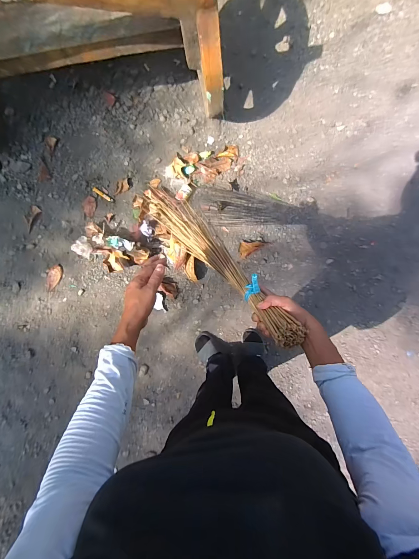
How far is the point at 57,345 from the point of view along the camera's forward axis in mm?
1316

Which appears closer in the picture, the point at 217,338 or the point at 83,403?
the point at 83,403

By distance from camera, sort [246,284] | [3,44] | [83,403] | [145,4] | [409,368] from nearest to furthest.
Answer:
1. [83,403]
2. [246,284]
3. [145,4]
4. [3,44]
5. [409,368]

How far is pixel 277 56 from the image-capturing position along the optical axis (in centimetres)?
129.2

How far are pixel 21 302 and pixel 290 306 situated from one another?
139.0cm

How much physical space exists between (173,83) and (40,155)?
2.476ft

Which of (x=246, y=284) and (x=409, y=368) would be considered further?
(x=409, y=368)

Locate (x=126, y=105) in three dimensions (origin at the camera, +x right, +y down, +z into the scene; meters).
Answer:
(-0.407, -0.858, 1.299)

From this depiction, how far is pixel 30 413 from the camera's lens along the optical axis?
1.307 meters

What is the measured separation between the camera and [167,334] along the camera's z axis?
1293 mm

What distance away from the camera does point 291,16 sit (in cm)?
127.3

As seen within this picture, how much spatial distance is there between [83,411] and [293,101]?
4.939ft

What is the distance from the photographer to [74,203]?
1348 millimetres

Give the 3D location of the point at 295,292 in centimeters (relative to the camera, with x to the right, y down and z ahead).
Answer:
(41.2, 6.5, 127.0)

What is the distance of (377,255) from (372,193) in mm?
294

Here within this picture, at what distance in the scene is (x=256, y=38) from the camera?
1.289 metres

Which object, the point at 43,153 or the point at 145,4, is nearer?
the point at 145,4

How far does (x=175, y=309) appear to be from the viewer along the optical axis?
51.04 inches

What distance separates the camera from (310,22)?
1.274 metres

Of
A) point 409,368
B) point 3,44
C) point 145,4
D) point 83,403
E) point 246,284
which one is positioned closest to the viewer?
point 83,403

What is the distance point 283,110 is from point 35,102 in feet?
4.052

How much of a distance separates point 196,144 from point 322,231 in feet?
2.456

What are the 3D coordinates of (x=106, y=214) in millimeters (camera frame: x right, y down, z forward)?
(-521, -331, 1337)
